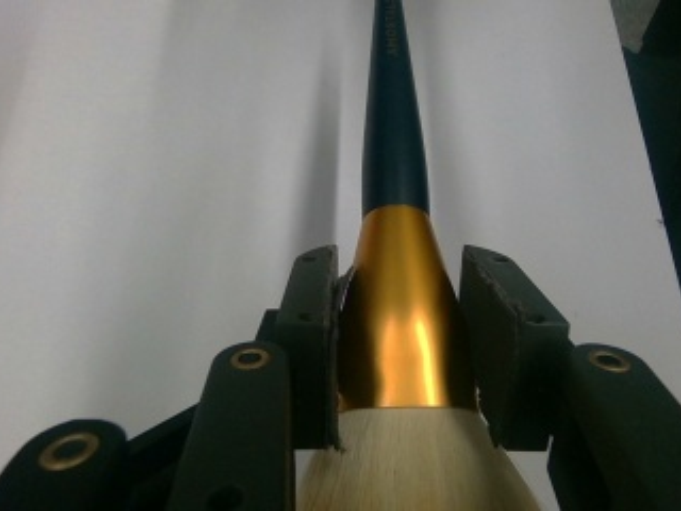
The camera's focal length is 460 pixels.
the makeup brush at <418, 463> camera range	6.3 cm
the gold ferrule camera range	7.3 cm
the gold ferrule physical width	2.1 cm
